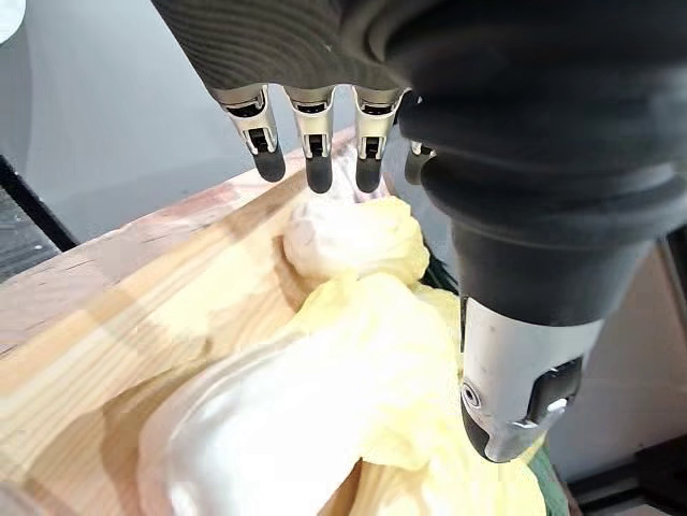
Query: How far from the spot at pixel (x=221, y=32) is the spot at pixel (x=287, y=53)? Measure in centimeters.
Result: 1.5 cm
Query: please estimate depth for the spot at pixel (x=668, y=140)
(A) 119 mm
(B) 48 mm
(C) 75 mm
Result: B
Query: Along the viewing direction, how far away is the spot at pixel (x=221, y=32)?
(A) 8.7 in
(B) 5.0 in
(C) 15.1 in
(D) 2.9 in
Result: D
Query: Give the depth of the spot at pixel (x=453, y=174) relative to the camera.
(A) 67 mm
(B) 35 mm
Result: A
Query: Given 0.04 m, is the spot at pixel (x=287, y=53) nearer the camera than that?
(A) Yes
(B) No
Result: B
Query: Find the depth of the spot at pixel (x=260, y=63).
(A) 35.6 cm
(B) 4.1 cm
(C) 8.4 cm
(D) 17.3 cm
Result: C
